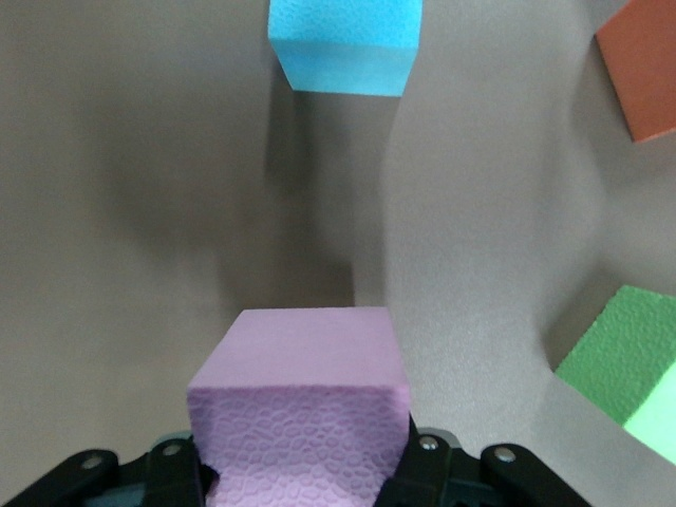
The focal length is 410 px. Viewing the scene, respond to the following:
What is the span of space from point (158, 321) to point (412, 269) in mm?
143

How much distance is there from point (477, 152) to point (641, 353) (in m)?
0.119

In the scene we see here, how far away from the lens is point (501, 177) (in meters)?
0.213

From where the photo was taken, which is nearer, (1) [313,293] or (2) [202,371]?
(2) [202,371]

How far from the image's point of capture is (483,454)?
110 millimetres

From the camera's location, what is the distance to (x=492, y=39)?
0.210 metres

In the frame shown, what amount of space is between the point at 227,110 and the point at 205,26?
0.151ft

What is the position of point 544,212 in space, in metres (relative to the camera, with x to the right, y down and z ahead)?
(0.107, -0.022, 0.214)

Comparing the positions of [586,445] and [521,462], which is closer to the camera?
[521,462]

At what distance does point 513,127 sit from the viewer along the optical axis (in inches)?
8.33

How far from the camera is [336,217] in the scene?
21.8 centimetres

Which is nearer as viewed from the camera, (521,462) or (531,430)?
(521,462)

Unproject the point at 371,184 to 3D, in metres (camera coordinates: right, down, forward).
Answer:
(0.016, -0.037, 0.216)

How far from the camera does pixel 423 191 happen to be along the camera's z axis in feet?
0.706

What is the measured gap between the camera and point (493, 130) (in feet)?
0.696

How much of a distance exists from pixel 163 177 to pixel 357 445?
0.179 meters

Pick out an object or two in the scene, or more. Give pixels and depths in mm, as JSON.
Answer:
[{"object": "pink block", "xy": [302, 407], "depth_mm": 104}]

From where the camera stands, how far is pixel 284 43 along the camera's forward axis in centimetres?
16.3
